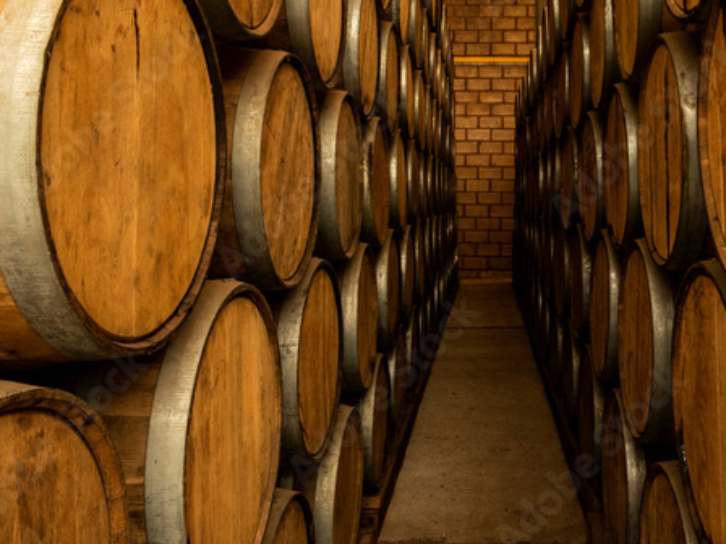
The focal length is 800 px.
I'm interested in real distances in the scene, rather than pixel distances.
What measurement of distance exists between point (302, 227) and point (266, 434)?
0.72m

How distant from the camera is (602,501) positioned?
372 centimetres

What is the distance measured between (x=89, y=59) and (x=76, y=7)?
0.30 feet

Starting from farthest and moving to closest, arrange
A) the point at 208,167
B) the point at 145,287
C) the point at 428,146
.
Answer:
the point at 428,146 > the point at 208,167 > the point at 145,287

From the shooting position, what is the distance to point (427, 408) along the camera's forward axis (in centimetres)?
610

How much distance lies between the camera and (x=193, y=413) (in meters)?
1.81

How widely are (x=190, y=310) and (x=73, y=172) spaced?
0.56 m

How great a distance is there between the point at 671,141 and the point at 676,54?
0.27m

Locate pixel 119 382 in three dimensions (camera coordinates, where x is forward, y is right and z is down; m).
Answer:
(1.80, -0.50, 0.22)

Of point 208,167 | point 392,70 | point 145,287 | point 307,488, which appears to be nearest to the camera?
point 145,287

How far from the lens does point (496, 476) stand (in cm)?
486

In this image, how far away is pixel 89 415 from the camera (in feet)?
4.48

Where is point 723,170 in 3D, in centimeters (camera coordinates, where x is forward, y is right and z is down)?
(175, 84, -23)

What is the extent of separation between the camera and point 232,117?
228 centimetres

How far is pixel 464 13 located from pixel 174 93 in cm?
1177

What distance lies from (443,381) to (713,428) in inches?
195

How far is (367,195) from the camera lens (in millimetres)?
3793

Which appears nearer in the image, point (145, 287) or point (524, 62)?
point (145, 287)

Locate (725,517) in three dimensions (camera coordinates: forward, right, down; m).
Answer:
(1.87, 0.86, 0.57)

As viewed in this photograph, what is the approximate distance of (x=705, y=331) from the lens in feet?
6.54

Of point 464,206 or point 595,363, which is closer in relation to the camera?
point 595,363

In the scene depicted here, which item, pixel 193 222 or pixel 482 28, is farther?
pixel 482 28

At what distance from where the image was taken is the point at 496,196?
494 inches
